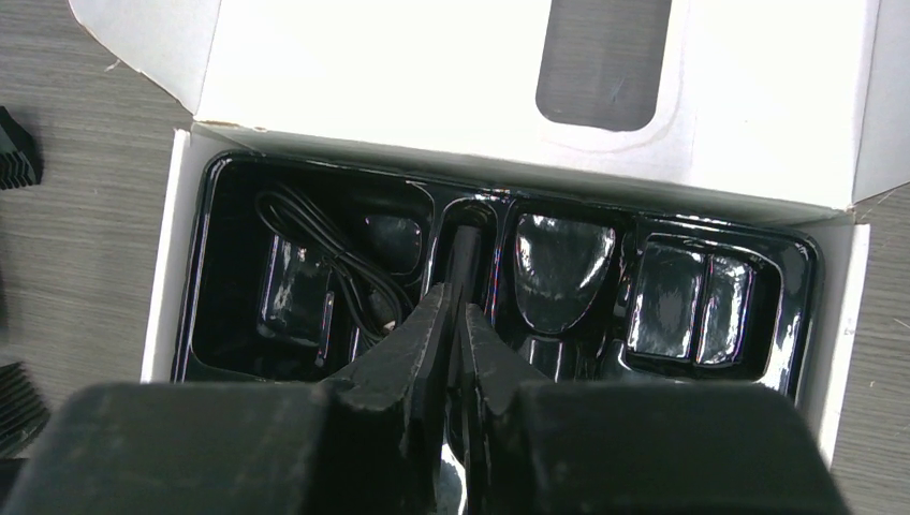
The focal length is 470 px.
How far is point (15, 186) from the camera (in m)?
0.283
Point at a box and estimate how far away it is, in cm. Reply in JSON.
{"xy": [479, 90], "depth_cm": 18.3}
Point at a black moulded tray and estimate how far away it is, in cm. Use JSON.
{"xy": [630, 295], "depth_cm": 18.9}
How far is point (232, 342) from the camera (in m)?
0.224
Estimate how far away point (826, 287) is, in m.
0.166
